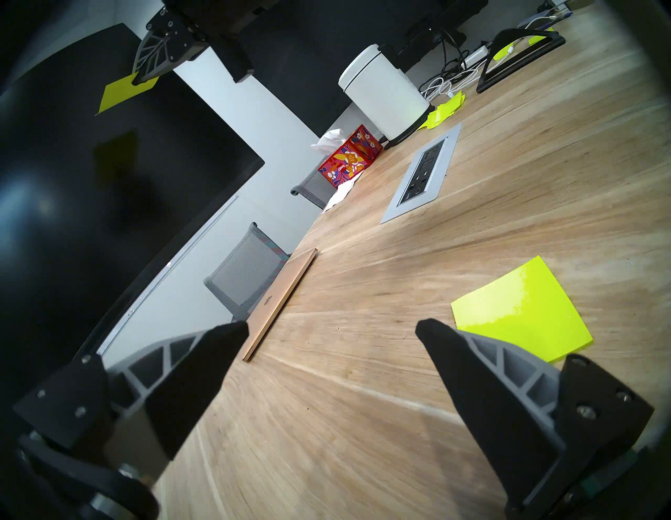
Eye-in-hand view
> How much is the distance from the spot at pixel (510, 373) to the spot at pixel (470, 343) in mm?
The distance separating the spot at pixel (510, 373) and the spot at pixel (470, 343) is roughly 16 millimetres.
> Work out how far the spot at pixel (350, 431) is from the camera's viewpoint. Give it in mm.
From where the picture was taken, the spot at pixel (350, 431) is about 200 millimetres away.
> The spot at pixel (350, 431) from the spot at pixel (540, 337), distance in mm?
The real-world distance between the spot at pixel (350, 431) and the spot at pixel (540, 337) is approximately 160 millimetres.
> What distance is the spot at pixel (510, 373) from the camera at in mm?
Relative to the camera, the spot at pixel (510, 373) sits at a depth of 70 millimetres.
> What's the front-to-back distance from the spot at pixel (540, 337) to the spot at pixel (411, 47), relative to the camera in mm?
The range offset of the spot at pixel (411, 47) beyond the spot at pixel (540, 337) is 731 millimetres.
